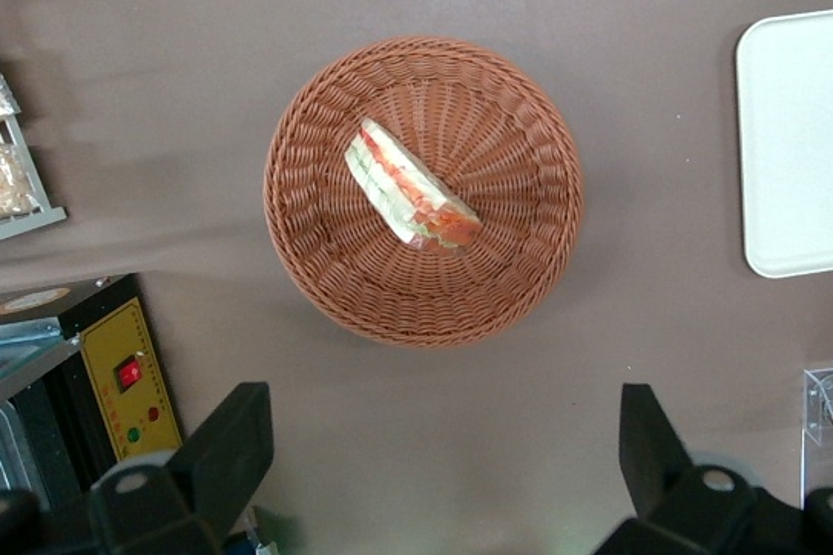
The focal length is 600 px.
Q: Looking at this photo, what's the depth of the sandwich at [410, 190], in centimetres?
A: 49.2 centimetres
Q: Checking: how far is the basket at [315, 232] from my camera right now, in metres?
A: 0.585 metres
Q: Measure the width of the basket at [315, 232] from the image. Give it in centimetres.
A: 29.0 centimetres
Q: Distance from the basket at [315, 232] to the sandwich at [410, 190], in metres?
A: 0.146 metres
